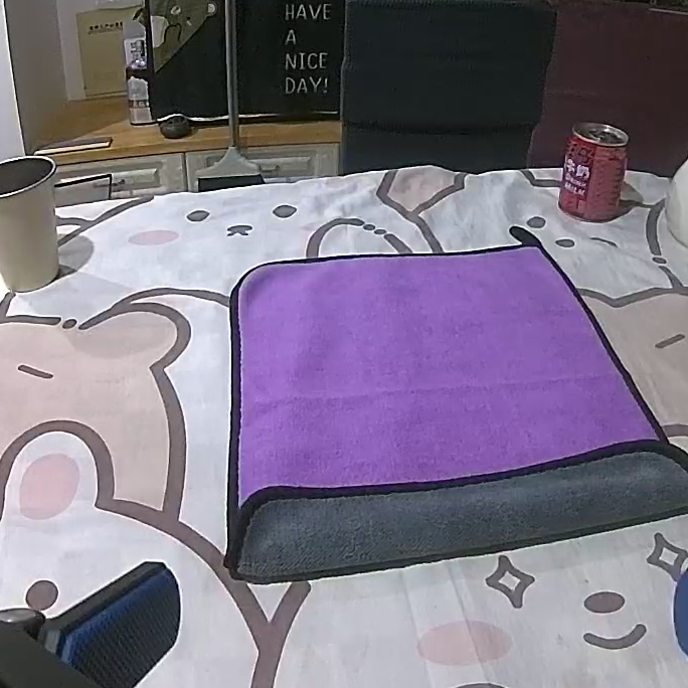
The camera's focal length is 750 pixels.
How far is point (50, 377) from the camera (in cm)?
51.5
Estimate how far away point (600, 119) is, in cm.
202.7
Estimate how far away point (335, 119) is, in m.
2.205
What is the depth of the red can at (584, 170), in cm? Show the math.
Physical span ≈ 6.4 cm
Endpoints: (562, 167), (624, 176)
Apparent span = sqrt((624 - 562)^2 + (176 - 167)^2) = 63 px
Depth = focal length * physical span / apparent span = 750 * 6.4 / 63 = 76.2 cm
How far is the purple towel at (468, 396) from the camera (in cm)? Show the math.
Physical span ≈ 29.6 cm
Endpoints: (229, 430), (629, 374)
Apparent span = sqrt((629 - 229)^2 + (430 - 374)^2) = 404 px
Depth = focal length * physical span / apparent span = 750 * 29.6 / 404 = 55.0 cm
